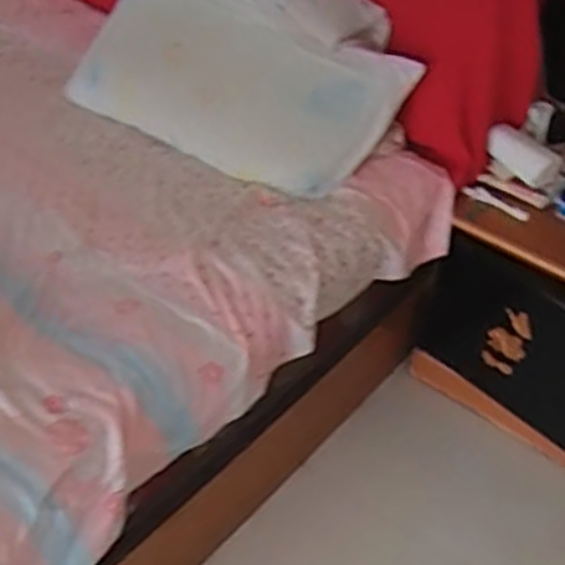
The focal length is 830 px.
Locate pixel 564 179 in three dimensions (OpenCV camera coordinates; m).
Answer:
(0.530, -0.194, 1.582)

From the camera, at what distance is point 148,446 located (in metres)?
1.218

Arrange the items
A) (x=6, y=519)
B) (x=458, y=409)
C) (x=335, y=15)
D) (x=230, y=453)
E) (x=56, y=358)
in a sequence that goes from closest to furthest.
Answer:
(x=6, y=519) → (x=56, y=358) → (x=230, y=453) → (x=335, y=15) → (x=458, y=409)

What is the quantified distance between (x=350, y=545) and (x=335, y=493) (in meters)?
0.108

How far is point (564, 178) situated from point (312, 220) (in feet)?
1.627

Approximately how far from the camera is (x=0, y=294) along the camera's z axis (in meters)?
1.345

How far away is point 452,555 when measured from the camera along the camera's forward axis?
5.483 ft

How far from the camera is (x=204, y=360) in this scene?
1285 millimetres

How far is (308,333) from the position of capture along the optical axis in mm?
1373

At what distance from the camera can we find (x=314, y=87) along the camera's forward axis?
1605 millimetres

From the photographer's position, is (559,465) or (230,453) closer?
(230,453)

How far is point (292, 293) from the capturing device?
1.376 metres

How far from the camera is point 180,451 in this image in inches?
50.13

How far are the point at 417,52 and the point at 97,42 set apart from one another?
27.24 inches

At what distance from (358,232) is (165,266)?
0.349m

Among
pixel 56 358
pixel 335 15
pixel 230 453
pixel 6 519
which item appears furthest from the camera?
pixel 335 15

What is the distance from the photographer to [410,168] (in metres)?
1.588

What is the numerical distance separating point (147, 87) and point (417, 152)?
0.565 meters

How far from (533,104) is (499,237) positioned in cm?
28.6

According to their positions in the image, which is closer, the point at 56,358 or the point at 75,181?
the point at 56,358

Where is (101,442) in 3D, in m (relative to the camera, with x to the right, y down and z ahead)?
(-0.256, 0.226, 1.152)

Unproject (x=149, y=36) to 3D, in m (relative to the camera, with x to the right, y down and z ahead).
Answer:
(-0.274, -0.506, 1.705)

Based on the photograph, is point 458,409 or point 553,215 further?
point 458,409
